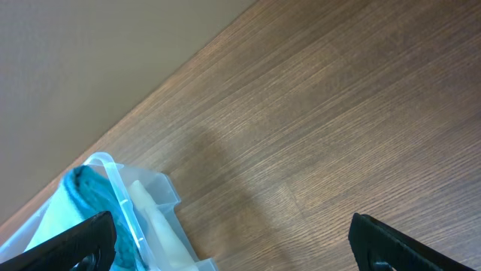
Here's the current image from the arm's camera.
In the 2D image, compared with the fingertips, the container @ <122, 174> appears higher.
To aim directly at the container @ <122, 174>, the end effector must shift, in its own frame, down.
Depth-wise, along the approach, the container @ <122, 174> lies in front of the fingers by 7.5in.
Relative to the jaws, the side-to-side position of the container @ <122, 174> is 5.9in left.
